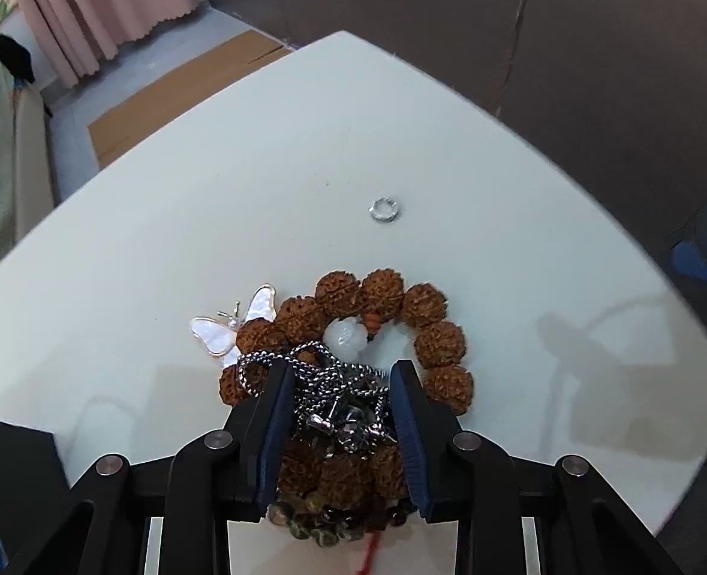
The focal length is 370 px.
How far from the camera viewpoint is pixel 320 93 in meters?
0.211

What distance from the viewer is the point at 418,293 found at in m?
0.141

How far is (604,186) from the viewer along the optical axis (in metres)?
0.475

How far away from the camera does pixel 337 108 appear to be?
204 mm

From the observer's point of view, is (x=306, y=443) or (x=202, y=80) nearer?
(x=306, y=443)

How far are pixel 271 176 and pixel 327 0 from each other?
818 mm

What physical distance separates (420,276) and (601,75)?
46.6 centimetres

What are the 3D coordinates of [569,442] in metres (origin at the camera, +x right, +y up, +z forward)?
(0.090, -0.065, 0.125)

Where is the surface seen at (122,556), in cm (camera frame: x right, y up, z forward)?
(-4.3, -5.2, 4.6)

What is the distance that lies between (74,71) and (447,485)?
1.676 meters

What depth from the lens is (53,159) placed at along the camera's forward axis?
2.869ft

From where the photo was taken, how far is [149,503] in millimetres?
62

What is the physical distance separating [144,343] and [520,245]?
0.184 meters

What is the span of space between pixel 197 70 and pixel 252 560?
1.289 metres

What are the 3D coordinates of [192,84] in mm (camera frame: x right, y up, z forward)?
(-500, 632, 951)

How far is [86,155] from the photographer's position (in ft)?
2.864

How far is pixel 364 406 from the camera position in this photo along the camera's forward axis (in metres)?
0.125

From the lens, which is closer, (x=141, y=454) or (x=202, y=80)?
(x=141, y=454)

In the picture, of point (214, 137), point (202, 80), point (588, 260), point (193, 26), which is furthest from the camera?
point (193, 26)

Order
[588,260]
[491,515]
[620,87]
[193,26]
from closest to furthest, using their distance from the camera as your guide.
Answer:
[491,515], [588,260], [620,87], [193,26]

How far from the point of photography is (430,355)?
134 millimetres

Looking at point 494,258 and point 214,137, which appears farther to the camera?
point 214,137

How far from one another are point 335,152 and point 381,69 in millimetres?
83
